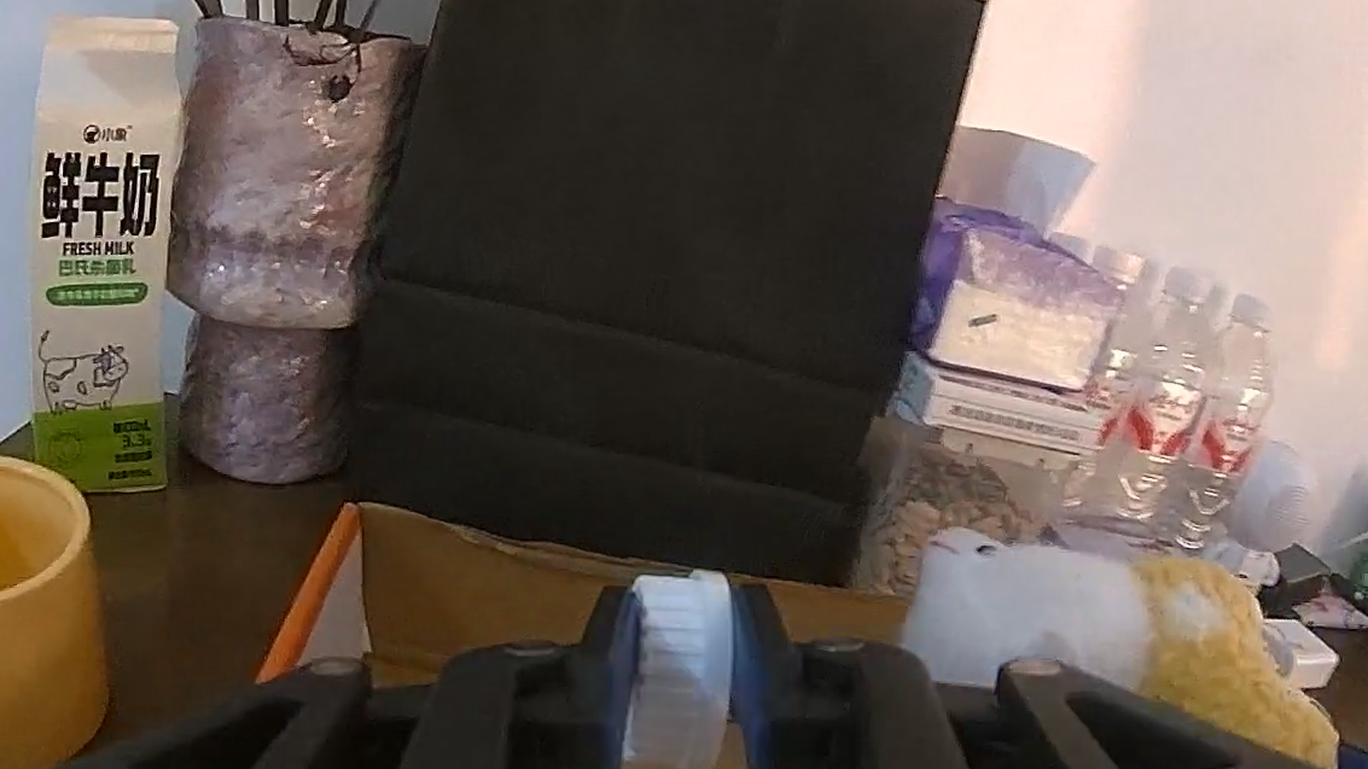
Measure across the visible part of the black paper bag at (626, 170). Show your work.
Real span ≈ 25.0 cm
Endpoints: (411, 120), (922, 239)
Apparent span = √((922 − 411)² + (239 − 120)²) = 525 px
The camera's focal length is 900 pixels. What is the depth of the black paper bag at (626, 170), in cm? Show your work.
Distance from the camera = focal length × real span ÷ apparent span = 900 × 25.0 ÷ 525 = 42.9 cm
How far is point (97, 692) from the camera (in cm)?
25.6
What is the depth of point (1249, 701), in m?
0.188
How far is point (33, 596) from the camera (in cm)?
21.5
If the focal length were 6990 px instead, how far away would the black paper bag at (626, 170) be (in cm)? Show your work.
Distance from the camera = focal length × real span ÷ apparent span = 6990 × 25.0 ÷ 525 = 332.9 cm
